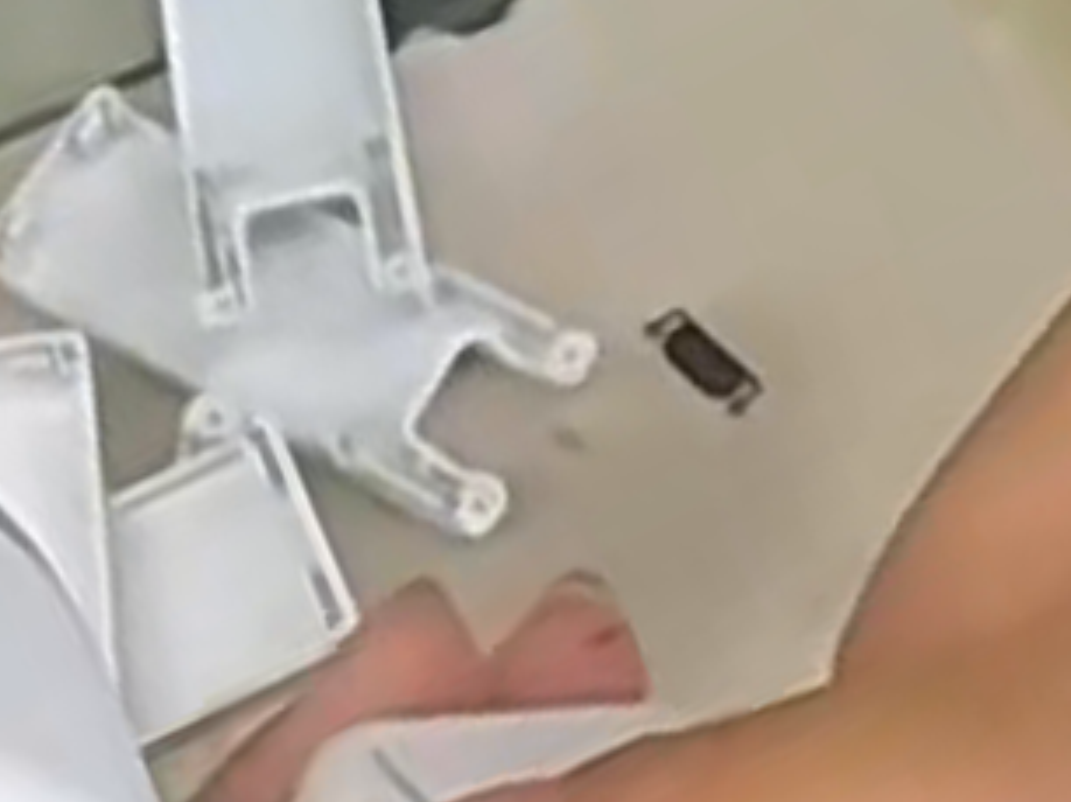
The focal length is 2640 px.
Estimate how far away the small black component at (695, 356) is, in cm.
45.1
